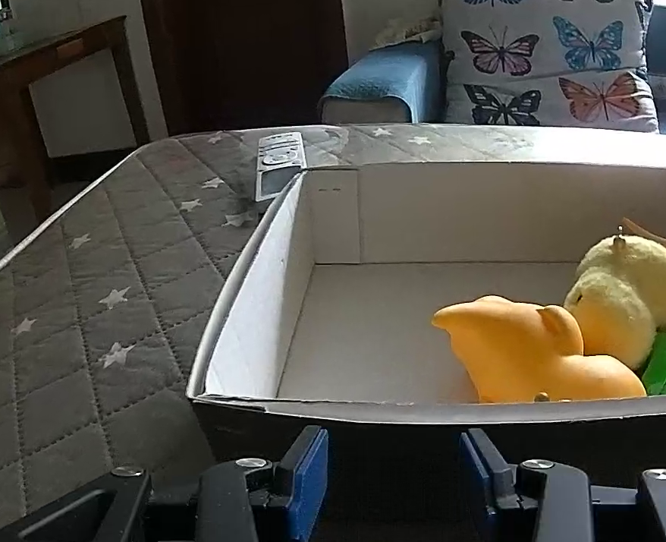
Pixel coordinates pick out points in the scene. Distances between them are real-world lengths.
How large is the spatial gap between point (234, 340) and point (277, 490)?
12.3 centimetres

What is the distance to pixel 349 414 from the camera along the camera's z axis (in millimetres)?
171

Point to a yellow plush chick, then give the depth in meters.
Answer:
(634, 293), 0.235 meters

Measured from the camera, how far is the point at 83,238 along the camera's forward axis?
49.4 cm

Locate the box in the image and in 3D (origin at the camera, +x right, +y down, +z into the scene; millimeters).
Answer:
[544, 439], at (65, 52, 162)

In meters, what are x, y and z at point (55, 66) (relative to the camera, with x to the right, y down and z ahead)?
(-1.076, -0.785, 1.882)

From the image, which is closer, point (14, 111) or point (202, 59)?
point (14, 111)

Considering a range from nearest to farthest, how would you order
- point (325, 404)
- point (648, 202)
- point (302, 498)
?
point (302, 498) → point (325, 404) → point (648, 202)

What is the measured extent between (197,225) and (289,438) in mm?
325

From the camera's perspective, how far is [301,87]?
2.32 meters

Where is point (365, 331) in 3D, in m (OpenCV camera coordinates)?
(0.018, 0.033, 0.311)

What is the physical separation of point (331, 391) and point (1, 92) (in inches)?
79.53

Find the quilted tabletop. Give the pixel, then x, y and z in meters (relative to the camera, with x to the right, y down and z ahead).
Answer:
(36, 301), at (-0.241, 0.021, 0.413)

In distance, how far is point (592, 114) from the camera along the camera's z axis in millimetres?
1424

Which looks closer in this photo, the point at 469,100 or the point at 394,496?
the point at 394,496

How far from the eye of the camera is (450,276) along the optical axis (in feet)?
1.13

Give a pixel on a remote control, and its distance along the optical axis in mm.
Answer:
[277, 161], 526 mm

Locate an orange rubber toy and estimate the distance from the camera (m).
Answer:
[525, 351], 0.217 m

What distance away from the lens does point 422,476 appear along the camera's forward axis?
0.18 m

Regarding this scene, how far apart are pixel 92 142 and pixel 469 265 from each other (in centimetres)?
263.4

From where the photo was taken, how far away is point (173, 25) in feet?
7.37

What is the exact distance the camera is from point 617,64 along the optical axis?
1.42m
